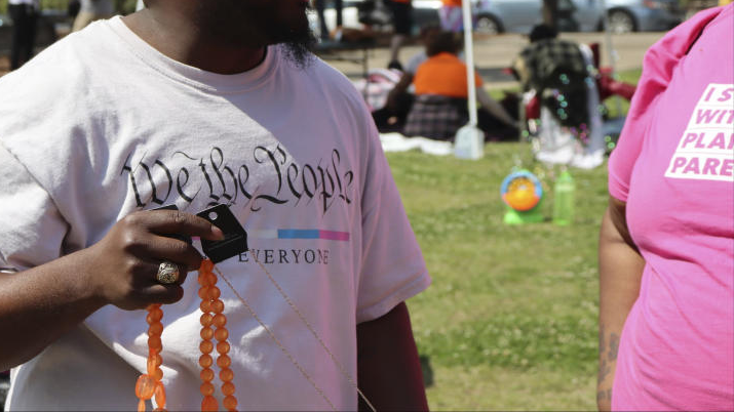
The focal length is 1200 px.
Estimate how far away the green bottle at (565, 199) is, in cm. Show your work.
Edge pixels: (565, 166), (563, 225)
Real size ≈ 37.2 cm
Apparent size = √((565 − 563)² + (225 − 166)²) = 59 px
Distance = focal length × real size ÷ apparent size = 1200 × 37.2 ÷ 59 = 756.6 cm
